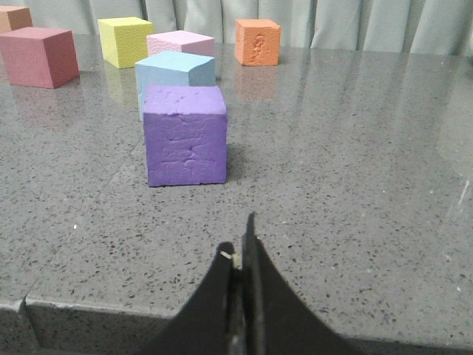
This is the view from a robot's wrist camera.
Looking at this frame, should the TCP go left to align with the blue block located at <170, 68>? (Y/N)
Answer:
Y.
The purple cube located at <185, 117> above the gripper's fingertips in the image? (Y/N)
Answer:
Y.
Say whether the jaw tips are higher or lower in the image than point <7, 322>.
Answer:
Higher.
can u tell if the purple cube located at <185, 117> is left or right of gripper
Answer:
Left.
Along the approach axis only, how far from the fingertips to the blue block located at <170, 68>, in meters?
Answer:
Approx. 0.250 meters.
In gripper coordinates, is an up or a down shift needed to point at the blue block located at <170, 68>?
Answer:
Up.
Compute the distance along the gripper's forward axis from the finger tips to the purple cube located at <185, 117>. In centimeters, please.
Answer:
Approx. 14.8 centimeters.
